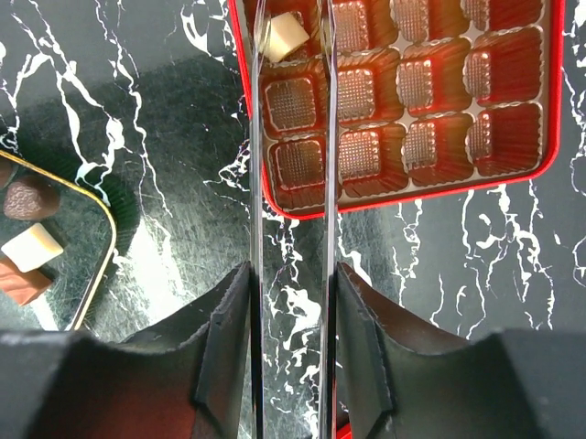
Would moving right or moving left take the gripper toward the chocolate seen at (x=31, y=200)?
Left
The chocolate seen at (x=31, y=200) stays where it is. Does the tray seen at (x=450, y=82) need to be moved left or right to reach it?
Left
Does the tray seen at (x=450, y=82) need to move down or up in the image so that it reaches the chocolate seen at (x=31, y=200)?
Down
